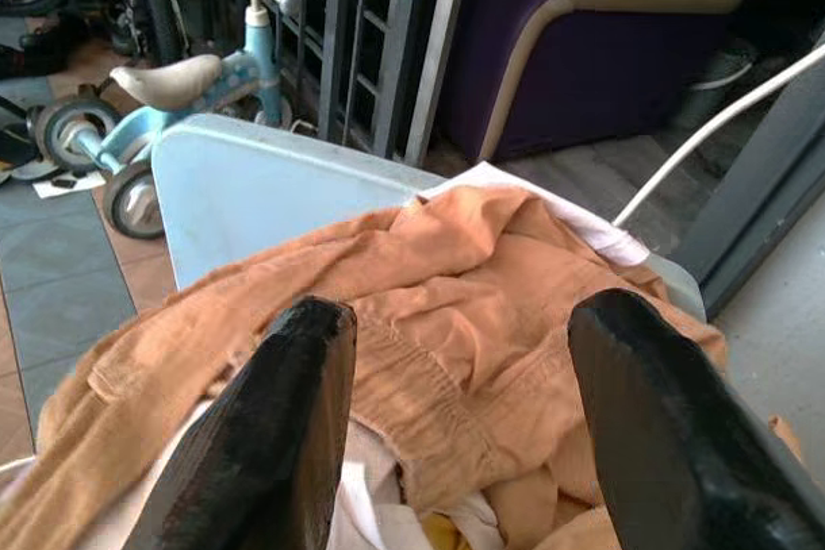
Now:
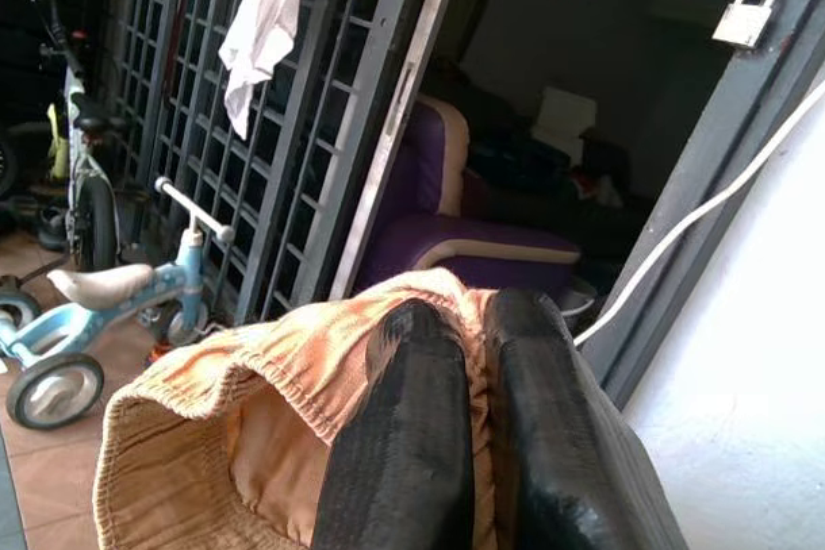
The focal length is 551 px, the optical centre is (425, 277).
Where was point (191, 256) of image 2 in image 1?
[259, 39]
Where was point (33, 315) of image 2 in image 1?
[113, 122]
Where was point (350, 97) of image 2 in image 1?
out of view
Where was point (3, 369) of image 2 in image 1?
[101, 182]
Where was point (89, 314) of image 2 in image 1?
[164, 116]
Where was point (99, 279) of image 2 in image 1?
[165, 74]
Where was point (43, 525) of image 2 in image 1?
hidden
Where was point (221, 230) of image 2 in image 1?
out of view
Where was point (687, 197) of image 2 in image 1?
out of view
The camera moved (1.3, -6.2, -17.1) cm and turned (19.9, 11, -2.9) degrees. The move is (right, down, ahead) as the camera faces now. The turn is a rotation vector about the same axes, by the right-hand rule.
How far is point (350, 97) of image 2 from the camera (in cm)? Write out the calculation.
In image 1: out of view, so can't triangulate
Depth ≈ 120.3 cm
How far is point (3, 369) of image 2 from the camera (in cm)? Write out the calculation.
In image 1: (101, 182)
Lens distortion: small
With the camera's turn undone = (101, 182) rotated by (-19.9, -11, 2.9) degrees = (-59, 354)
Shift in x = -59 − 3 = -62 px
Pixels from centre = -59 − 425 = -484 px
Depth = (focal length × move right − pixels from centre × move ahead) / shift = (551 × 1.3 − (-484) × (-17.1)) / (-62) = (716.3 − 8276.4) / (-62) = -7560.1 / (-62) = 121.9 cm
